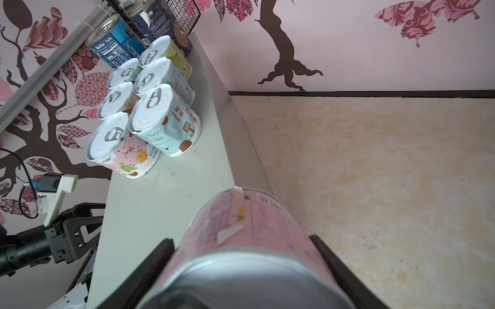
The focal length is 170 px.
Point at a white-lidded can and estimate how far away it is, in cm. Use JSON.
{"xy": [164, 121], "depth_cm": 20.7}
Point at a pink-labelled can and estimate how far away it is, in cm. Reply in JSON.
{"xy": [116, 149], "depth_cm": 21.9}
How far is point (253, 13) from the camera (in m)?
0.533
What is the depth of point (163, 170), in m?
0.251
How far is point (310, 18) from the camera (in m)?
0.489
